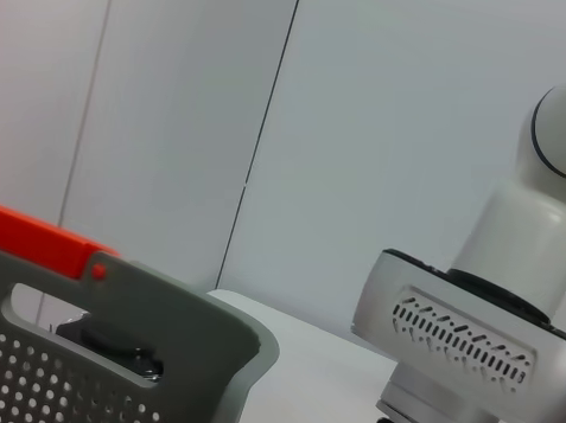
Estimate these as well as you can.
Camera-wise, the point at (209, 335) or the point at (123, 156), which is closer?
the point at (209, 335)

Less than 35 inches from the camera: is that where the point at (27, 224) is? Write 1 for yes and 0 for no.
1

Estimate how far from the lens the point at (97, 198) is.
~25.7 inches

